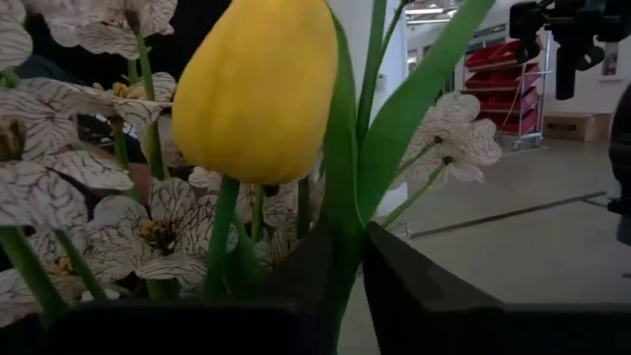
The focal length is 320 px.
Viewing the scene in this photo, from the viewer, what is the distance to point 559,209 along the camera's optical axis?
8.590 feet

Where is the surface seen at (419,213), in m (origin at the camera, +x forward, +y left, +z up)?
(2.869, -0.905, -0.303)

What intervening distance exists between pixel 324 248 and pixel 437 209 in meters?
3.03

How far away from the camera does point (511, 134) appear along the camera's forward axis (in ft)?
14.80

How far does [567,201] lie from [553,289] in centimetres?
151.0

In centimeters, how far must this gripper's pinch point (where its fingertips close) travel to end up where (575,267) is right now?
232.0

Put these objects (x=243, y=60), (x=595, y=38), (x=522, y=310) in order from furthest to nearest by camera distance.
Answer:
1. (x=595, y=38)
2. (x=243, y=60)
3. (x=522, y=310)

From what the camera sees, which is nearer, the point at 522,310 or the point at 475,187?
the point at 522,310

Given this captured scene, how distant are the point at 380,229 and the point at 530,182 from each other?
388.0cm

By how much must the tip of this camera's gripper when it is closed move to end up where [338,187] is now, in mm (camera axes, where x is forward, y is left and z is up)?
(-4, 4, 16)

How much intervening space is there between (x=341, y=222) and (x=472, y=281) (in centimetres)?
203.0

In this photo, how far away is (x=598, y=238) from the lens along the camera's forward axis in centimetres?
212.0

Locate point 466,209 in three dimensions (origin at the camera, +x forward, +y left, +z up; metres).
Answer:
(2.833, -1.315, -0.266)

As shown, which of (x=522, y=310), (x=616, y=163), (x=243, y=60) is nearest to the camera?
(x=522, y=310)

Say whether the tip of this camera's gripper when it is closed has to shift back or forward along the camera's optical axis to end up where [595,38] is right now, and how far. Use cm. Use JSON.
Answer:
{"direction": "forward", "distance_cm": 39.5}

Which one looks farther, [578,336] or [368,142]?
[368,142]

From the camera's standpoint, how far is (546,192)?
2994 millimetres

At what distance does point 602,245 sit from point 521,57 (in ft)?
7.01

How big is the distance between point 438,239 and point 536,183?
1.65m

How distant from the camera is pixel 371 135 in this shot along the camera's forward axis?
0.339 feet

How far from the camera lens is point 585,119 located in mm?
4241

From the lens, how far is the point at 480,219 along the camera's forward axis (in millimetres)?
2611

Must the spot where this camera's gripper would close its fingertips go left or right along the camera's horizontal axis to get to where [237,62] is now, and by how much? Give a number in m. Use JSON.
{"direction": "left", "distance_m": 0.033}

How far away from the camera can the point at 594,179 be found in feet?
10.32

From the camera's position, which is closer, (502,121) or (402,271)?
(402,271)

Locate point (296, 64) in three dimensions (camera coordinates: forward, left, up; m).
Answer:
(0.092, 0.006, 0.033)

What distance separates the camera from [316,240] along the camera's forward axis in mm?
87
